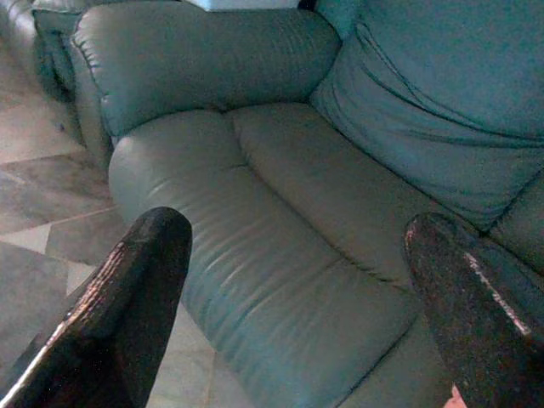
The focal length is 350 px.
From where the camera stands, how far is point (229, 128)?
731 mm

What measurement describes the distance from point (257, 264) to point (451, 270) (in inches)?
17.68

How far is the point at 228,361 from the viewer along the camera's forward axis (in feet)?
1.719

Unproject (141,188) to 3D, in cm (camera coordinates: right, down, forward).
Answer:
(-24.1, -3.0, 61.2)

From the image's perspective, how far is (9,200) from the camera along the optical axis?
3.457 feet

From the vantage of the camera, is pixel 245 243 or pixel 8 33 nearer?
pixel 245 243

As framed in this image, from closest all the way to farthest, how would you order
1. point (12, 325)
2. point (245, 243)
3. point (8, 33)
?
point (245, 243) → point (12, 325) → point (8, 33)

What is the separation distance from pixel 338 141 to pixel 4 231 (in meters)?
0.959

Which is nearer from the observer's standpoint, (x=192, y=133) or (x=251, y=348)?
(x=251, y=348)

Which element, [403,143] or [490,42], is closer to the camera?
[490,42]

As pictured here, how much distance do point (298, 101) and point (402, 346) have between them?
2.090ft

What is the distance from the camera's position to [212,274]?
0.503 metres

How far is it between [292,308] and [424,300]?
0.407 m

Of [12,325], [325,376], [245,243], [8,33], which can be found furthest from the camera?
[8,33]

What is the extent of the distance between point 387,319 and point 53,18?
0.891m

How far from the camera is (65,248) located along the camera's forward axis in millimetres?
974

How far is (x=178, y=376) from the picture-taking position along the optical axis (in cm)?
80.0

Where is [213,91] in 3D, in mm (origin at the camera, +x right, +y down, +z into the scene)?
(-135, -240, 730)

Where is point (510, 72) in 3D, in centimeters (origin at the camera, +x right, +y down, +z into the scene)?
(41.1, -23.6, 61.5)

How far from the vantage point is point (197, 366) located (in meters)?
0.823

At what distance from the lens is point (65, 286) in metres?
0.902

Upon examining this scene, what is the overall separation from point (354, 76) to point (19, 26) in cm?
88.4

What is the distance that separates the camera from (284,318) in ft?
1.545
